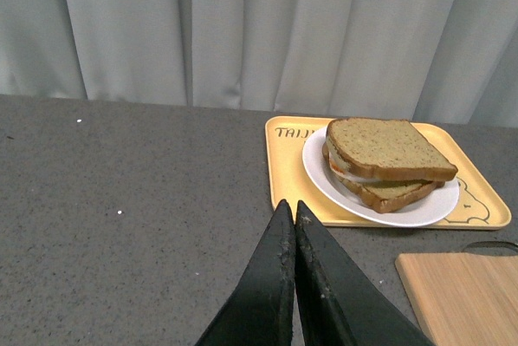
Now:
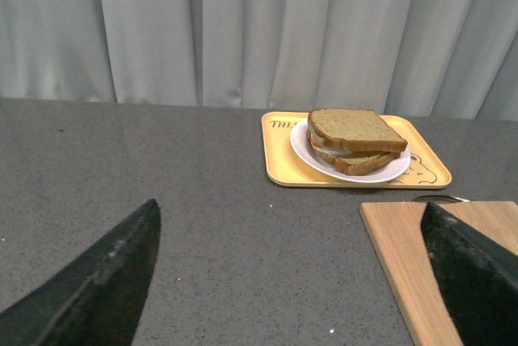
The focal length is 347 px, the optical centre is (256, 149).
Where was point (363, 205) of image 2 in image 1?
[401, 257]
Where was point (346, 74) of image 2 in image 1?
[371, 71]
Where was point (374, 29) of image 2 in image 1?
[411, 15]
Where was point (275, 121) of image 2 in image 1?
[281, 129]
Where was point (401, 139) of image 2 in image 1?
[449, 163]
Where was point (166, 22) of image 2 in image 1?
[146, 1]
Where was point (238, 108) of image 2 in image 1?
[236, 110]
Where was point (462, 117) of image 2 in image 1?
[507, 125]
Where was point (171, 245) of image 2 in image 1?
[137, 324]
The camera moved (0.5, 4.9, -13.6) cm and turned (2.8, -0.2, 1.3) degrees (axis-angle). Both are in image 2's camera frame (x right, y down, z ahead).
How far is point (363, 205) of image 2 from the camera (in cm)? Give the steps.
Same point in image 1: (401, 257)
Lens distortion: small
Without the rotation = (401, 257) rotated by (-2.8, 0.2, -1.3) degrees = (407, 273)
Parallax in y = 273 - 205 = 68 px
Pixels from centre = 273 - 149 = 124 px
Depth = (focal length * move down - pixels from centre * move ahead) / parallax = (347 * 4.9 - 124 * (-13.6)) / 68 = (1700.3 - (-1686.4)) / 68 = 3386.7 / 68 = 49.8 cm
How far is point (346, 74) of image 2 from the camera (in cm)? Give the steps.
Same point in image 1: (371, 71)
Lens distortion: small
Without the rotation = (371, 71) rotated by (-2.8, 0.2, -1.3) degrees = (370, 86)
Parallax in x = 370 - 346 = 24 px
Pixels from centre = 370 - 256 = 114 px
Depth = (focal length * move right - pixels from centre * move ahead) / parallax = (347 * 0.5 - 114 * (-13.6)) / 24 = (173.5 - (-1550.4)) / 24 = 1723.9 / 24 = 71.8 cm
